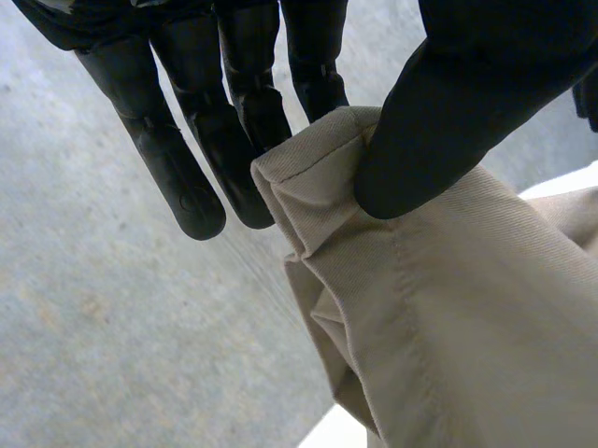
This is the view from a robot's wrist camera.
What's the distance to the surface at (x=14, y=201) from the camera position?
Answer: About 586 mm
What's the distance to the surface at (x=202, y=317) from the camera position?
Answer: About 636 mm
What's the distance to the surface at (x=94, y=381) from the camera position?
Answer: About 567 mm
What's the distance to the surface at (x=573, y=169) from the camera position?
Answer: About 1017 mm
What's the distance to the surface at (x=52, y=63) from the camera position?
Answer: About 651 mm
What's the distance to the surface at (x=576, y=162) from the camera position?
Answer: About 1028 mm
